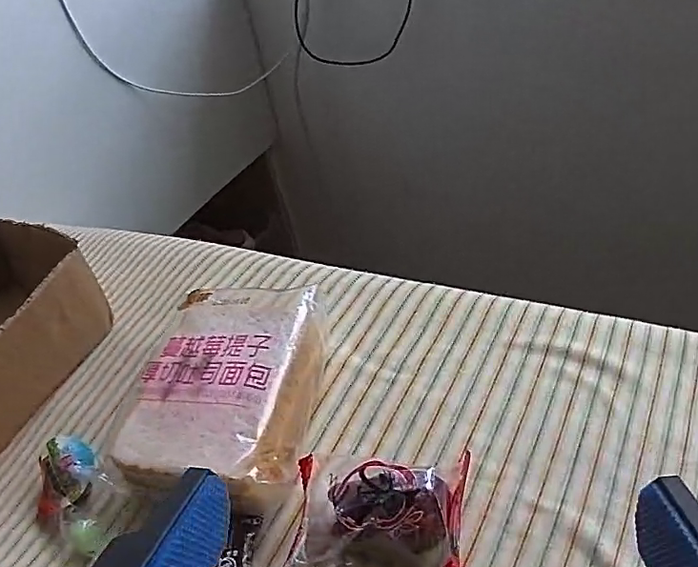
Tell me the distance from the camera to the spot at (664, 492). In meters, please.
0.093 m
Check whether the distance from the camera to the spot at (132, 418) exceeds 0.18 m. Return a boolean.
True
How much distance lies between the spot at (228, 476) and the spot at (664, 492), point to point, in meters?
0.169 m
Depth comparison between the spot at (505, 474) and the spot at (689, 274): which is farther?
The spot at (689, 274)
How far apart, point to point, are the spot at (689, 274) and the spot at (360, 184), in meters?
0.449 m
